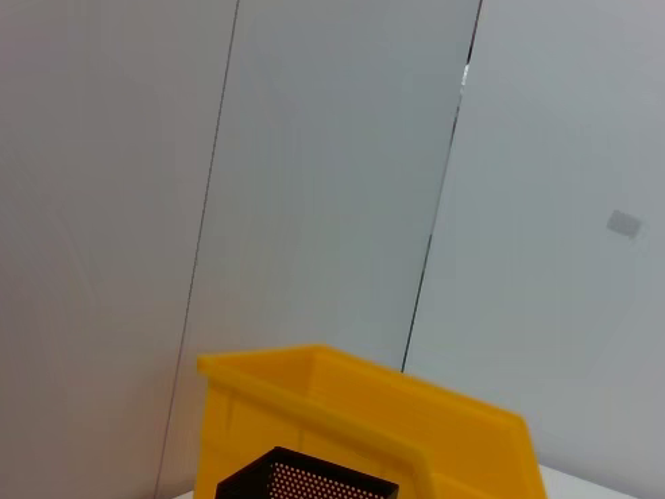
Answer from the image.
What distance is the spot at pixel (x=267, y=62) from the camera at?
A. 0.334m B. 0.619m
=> B.
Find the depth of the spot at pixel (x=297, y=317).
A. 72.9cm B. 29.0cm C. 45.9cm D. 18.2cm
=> A.
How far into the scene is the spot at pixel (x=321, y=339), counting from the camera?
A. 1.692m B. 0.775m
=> B.
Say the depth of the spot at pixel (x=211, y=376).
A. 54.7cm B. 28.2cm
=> A.
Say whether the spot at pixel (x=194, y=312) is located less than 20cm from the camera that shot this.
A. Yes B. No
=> B.
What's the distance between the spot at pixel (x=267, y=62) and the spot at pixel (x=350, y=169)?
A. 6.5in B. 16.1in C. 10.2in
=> A.
